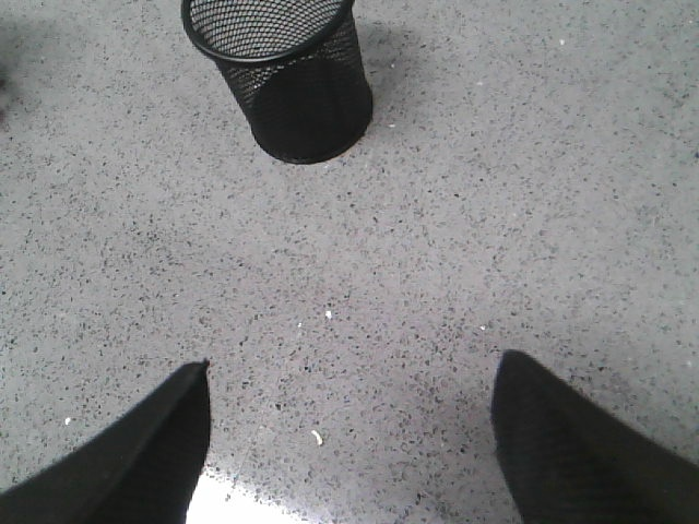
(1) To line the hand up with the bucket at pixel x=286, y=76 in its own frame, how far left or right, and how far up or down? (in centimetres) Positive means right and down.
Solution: -3.1, -5.8
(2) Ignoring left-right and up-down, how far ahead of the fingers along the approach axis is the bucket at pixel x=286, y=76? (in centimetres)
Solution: 18.0
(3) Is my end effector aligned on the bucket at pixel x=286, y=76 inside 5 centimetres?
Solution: No.
